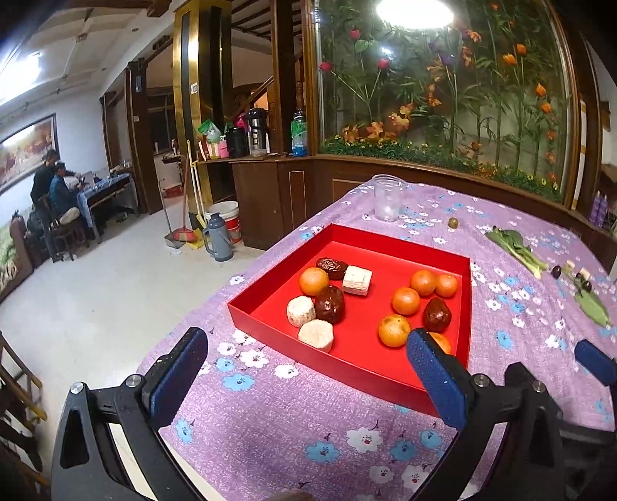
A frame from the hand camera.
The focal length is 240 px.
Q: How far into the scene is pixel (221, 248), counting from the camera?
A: 173 centimeters.
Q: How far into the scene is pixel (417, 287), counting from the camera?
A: 27 centimeters.
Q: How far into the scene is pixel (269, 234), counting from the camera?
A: 178 centimeters.
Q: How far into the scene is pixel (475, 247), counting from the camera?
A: 38 centimeters.
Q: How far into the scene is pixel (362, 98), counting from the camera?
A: 120 centimeters.
